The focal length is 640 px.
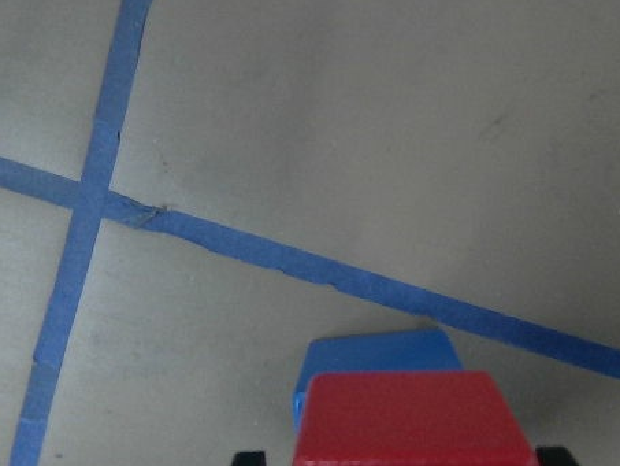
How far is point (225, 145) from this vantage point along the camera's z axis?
0.709 feet

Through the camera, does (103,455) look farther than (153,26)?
Yes

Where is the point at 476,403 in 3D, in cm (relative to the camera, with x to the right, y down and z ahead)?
(4.0, 4.1, 15.1)

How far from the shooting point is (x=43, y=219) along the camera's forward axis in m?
0.225

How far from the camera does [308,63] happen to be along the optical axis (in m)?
0.210

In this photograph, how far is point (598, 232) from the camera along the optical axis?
0.209 metres

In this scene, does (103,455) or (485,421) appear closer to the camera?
(485,421)

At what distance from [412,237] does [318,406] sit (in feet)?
0.263

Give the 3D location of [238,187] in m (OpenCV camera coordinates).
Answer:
(-0.024, -0.015, 0.218)

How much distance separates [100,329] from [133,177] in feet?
0.181

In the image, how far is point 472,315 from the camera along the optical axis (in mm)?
216

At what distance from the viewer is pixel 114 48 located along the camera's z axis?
215 millimetres

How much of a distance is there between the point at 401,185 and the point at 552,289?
0.207 ft

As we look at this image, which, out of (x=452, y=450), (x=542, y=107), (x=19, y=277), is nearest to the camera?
(x=452, y=450)

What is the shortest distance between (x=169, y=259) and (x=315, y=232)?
0.169 ft

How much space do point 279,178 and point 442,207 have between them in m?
0.056

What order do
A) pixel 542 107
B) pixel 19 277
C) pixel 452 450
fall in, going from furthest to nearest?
pixel 19 277 > pixel 542 107 > pixel 452 450

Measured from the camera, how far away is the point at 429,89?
0.682 ft

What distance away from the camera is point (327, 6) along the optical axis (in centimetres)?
20.7

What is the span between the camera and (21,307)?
0.229m

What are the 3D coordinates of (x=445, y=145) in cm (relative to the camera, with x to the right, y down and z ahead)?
(4.5, -2.9, 21.0)

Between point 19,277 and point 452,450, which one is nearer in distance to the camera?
point 452,450

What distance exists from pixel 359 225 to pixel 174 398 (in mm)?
90
